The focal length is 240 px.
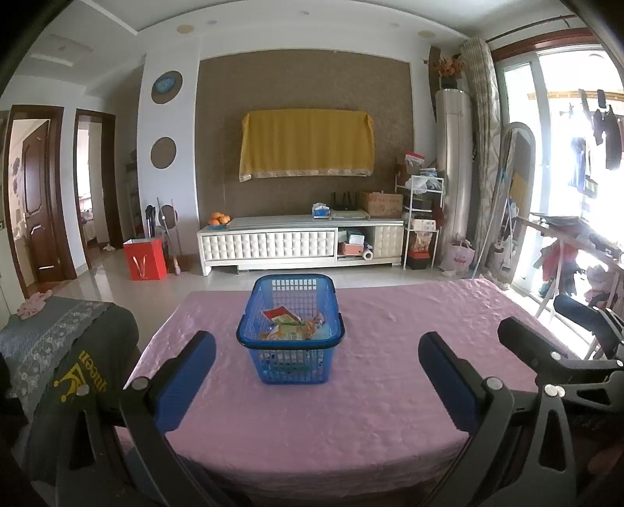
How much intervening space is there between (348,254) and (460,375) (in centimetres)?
190.0

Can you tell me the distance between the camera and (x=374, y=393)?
0.387 m

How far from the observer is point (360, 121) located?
70.88 inches

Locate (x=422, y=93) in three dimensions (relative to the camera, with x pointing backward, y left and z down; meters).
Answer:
(-1.746, -1.045, -1.652)

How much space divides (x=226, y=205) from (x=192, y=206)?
1.077ft

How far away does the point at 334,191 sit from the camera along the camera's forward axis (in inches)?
81.16

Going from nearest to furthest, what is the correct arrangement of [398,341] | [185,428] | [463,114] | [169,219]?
[185,428], [398,341], [463,114], [169,219]

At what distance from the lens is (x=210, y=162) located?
187.6 cm

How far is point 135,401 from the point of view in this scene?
0.183 feet

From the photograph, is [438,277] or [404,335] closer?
[404,335]

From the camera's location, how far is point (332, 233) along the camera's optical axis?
1869mm

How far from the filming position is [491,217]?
5.632ft

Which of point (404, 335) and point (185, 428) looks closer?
point (185, 428)

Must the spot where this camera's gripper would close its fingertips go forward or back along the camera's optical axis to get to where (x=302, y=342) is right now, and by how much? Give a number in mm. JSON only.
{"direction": "forward", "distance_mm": 218}

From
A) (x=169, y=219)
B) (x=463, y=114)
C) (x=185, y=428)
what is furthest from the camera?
(x=169, y=219)

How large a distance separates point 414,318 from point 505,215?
7.869 feet

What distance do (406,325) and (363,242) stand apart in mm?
1407

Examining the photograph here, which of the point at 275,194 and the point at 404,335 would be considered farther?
the point at 275,194

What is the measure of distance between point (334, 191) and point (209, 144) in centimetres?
122.8

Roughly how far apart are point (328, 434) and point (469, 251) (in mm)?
1989

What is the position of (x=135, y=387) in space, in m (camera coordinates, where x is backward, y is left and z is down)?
(-0.062, 0.069, 0.048)

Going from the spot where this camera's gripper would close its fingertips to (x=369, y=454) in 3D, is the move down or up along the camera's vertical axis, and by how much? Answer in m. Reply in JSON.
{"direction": "down", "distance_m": 0.257}

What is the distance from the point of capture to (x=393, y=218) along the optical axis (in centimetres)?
191.2

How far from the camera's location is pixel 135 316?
4.185 feet

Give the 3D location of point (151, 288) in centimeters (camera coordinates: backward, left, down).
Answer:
(-163.6, 136.5, 22.8)

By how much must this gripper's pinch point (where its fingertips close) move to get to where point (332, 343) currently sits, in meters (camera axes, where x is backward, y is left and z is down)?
(-0.220, -0.025, 0.091)

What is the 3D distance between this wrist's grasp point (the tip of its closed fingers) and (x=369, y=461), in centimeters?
30.0
